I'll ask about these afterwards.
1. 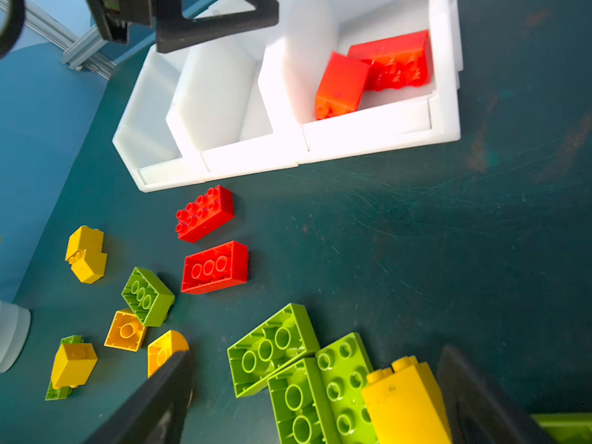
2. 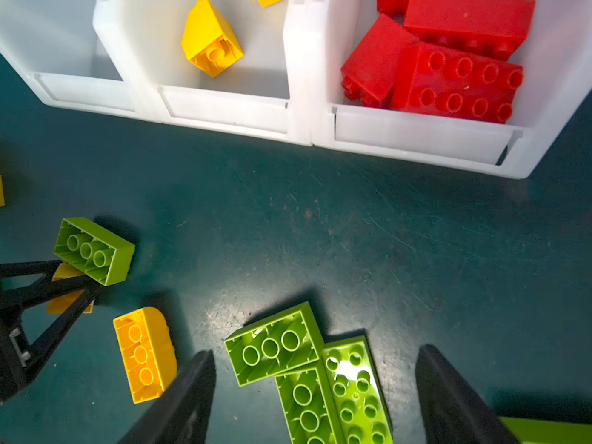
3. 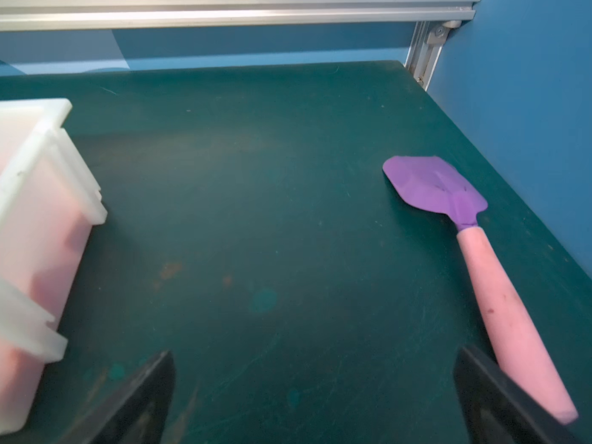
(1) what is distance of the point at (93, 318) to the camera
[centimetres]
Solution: 18.3
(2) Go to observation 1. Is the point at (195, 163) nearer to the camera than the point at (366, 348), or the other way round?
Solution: point at (366, 348)
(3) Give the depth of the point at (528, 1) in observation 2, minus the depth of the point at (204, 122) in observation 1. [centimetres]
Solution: -15.6
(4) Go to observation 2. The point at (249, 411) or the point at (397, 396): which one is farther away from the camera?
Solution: point at (249, 411)
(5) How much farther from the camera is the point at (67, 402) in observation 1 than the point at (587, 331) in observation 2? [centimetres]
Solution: 20.2
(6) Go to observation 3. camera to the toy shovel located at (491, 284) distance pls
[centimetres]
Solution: 17.3
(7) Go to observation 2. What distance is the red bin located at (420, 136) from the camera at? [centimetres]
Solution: 15.1
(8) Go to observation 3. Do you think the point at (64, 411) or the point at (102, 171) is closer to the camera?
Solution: point at (64, 411)
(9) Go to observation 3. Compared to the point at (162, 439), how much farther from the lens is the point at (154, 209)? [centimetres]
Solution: 8.5
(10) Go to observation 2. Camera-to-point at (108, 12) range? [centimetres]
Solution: 16.1
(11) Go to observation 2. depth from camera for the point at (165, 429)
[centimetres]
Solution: 6.9
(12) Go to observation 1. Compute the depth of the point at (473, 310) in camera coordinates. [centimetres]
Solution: 16.4
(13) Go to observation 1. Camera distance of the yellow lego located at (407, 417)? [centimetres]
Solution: 14.1
